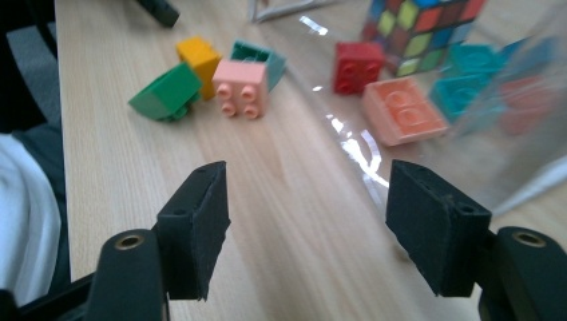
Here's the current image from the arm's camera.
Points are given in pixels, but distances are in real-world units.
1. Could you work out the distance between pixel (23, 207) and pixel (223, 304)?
17.2 cm
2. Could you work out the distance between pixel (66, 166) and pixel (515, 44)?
32.9 cm
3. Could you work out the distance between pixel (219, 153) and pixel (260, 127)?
3.3 cm
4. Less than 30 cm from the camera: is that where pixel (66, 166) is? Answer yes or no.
yes
